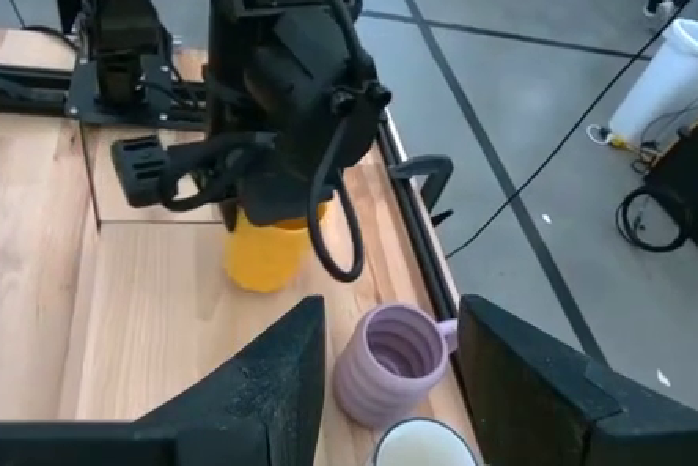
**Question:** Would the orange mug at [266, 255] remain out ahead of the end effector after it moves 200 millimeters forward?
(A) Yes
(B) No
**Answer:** A

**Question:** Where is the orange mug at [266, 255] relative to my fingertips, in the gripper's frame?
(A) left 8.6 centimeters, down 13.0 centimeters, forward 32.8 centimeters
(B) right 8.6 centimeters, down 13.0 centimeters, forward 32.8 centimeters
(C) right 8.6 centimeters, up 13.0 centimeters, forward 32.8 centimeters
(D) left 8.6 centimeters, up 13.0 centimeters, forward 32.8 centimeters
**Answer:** A

